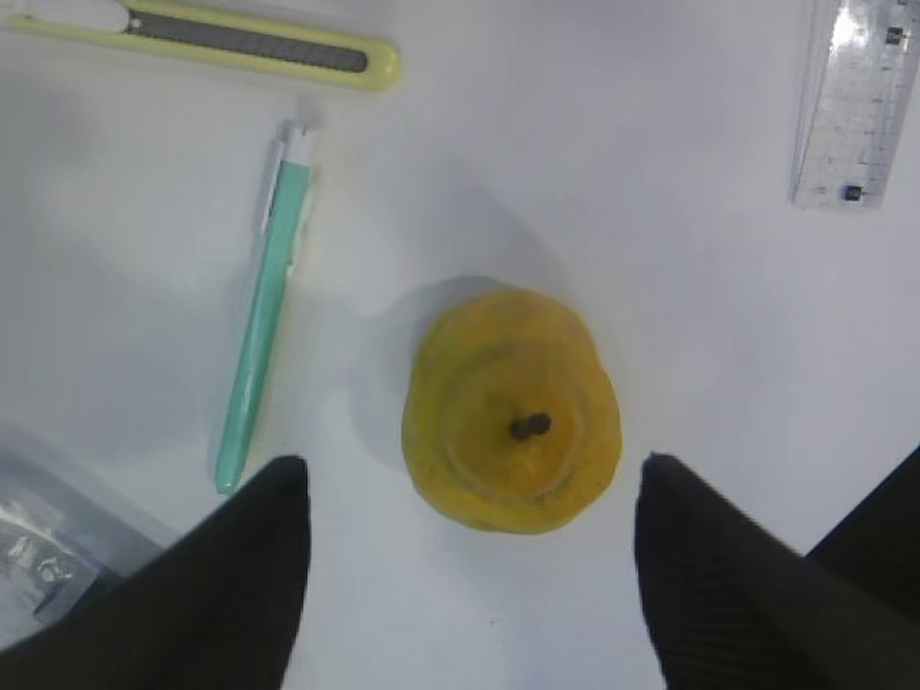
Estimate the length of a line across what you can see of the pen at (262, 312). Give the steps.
True span ≈ 12.4 cm
Endpoints: (226, 493), (301, 127)
Span in the image = √((301 - 226)² + (493 - 127)²) = 374 px
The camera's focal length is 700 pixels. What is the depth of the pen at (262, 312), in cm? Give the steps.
Distance from the camera = focal length × true span / span in the image = 700 × 12.4 / 374 = 23.2 cm
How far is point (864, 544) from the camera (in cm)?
26.9
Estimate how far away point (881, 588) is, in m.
0.274
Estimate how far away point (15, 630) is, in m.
0.262
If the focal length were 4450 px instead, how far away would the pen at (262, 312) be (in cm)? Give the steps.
Distance from the camera = focal length × true span / span in the image = 4450 × 12.4 / 374 = 147.5 cm
